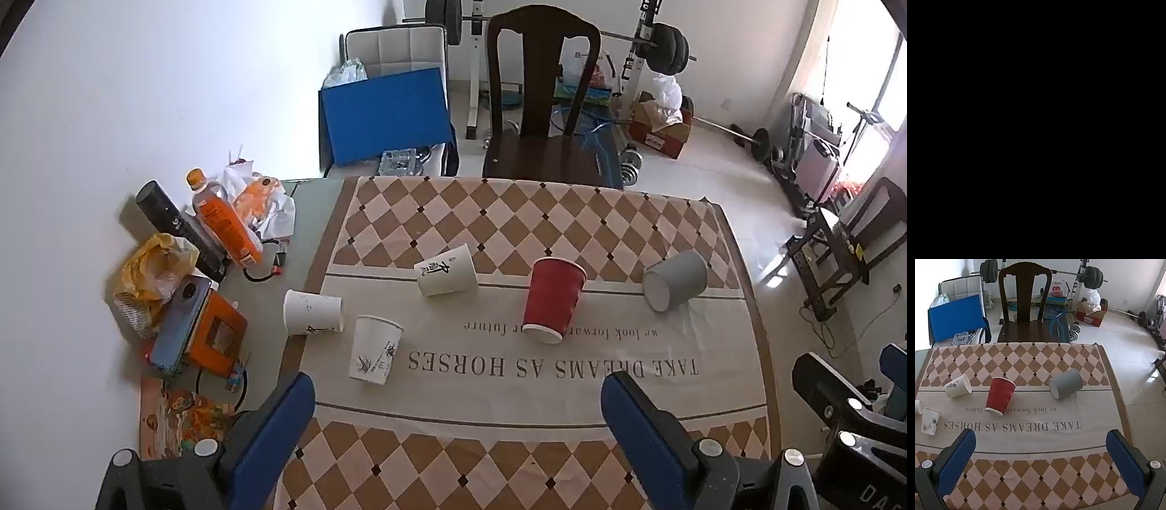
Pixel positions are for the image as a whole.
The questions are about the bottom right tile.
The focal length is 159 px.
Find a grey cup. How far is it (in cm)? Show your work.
Position in the image: (1065, 383)
Endpoints: (1050, 391), (1081, 376)
Span in pixels = sqrt((1081 - 1050)^2 + (391 - 376)^2) = 34 px
Actual span ≈ 12.3 cm
Depth = focal length * actual span / span in pixels = 159 * 12.3 / 34 = 57.5 cm
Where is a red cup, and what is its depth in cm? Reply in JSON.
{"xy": [1000, 396], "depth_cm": 49.5}
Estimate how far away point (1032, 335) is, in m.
1.26
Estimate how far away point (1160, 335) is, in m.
2.10
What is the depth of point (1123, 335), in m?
2.06
